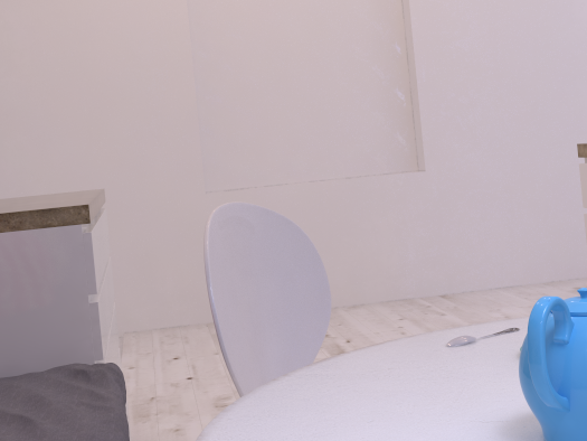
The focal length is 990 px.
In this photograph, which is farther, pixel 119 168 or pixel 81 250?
pixel 119 168

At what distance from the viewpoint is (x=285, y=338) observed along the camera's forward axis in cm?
192

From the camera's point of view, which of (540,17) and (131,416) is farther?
(540,17)

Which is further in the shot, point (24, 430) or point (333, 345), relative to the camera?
point (333, 345)

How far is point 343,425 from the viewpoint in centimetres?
112

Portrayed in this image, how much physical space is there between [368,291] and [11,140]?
2.10 meters

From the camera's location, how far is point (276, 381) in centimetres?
135

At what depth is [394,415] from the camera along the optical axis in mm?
1141

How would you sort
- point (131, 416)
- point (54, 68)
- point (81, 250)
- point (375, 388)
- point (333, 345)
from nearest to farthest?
point (375, 388), point (81, 250), point (131, 416), point (333, 345), point (54, 68)

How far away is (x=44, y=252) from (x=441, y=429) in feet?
4.76

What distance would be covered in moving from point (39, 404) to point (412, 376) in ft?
2.97

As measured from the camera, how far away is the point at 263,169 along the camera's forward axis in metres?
5.54

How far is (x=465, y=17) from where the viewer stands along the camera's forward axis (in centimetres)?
552

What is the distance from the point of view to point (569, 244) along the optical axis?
5701 mm

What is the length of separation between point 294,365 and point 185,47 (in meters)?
3.63

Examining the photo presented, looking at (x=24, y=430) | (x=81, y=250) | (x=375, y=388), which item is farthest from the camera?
(x=81, y=250)

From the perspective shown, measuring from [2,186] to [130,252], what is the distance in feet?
2.48

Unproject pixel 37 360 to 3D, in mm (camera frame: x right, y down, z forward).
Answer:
(-597, 326, 2333)

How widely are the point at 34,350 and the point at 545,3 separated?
413cm

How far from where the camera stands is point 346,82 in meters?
5.58

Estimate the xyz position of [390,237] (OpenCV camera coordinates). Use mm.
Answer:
(538, 93, 5539)

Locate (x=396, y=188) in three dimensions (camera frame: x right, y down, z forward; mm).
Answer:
(570, -179, 5527)

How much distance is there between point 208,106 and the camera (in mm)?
5471
